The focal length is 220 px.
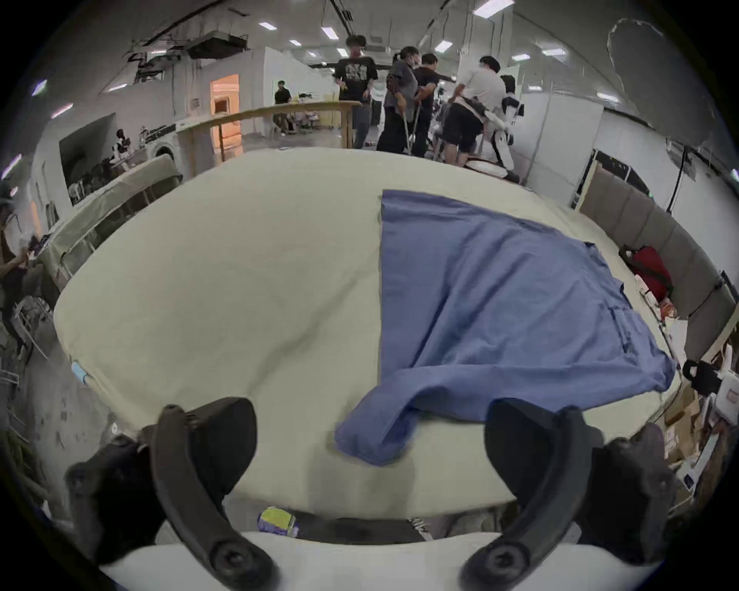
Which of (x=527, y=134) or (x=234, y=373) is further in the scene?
(x=527, y=134)

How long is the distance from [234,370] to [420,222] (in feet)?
1.09

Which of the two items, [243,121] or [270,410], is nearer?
[270,410]

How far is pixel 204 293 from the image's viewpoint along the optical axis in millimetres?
211

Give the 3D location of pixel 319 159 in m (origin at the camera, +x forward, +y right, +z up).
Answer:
(0.690, -0.184, 0.501)

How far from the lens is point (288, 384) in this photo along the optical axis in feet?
0.50

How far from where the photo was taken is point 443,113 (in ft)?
5.89

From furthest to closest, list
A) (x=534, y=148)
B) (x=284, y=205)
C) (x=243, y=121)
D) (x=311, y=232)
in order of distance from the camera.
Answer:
(x=243, y=121) > (x=534, y=148) > (x=284, y=205) > (x=311, y=232)

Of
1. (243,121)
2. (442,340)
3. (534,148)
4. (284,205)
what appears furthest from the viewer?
(243,121)

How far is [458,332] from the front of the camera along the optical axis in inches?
8.05

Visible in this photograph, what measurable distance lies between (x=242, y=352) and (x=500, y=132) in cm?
287.1

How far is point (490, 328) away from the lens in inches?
8.29

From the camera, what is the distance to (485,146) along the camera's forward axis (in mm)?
2261

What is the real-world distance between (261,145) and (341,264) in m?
5.87

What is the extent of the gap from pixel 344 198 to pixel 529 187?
3531 millimetres

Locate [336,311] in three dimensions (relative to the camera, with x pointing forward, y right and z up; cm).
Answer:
(20.8, -3.2, -1.5)

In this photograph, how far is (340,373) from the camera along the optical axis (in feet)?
0.54

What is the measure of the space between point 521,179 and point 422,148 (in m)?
1.78

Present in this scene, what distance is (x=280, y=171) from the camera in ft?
1.88

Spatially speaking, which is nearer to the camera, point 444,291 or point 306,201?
point 444,291

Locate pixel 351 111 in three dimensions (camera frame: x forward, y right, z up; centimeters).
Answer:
(129.3, -14.4, 143.0)

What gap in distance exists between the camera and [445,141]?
1915 millimetres

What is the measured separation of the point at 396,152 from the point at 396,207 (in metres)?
2.09
